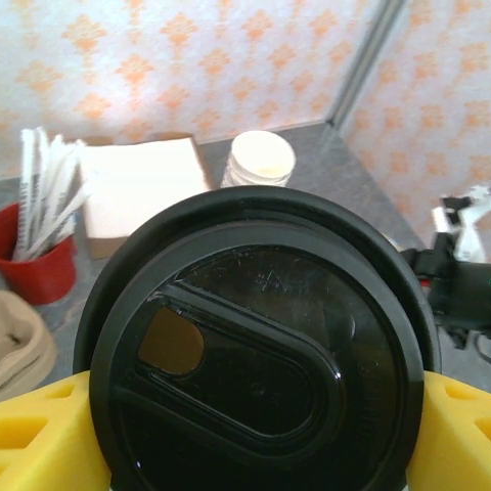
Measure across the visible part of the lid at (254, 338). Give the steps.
Physical span ≈ 8.0 cm
Endpoints: (78, 338), (435, 338)
Apparent span = 435 - 78 = 357 px
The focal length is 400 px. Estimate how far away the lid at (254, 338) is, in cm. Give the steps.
Distance = focal length * physical span / apparent span = 400 * 8.0 / 357 = 9.0 cm
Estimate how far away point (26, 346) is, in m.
0.42
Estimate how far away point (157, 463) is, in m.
0.09
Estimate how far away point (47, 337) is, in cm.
45.0
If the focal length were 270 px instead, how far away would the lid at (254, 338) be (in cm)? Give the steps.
Distance = focal length * physical span / apparent span = 270 * 8.0 / 357 = 6.1 cm
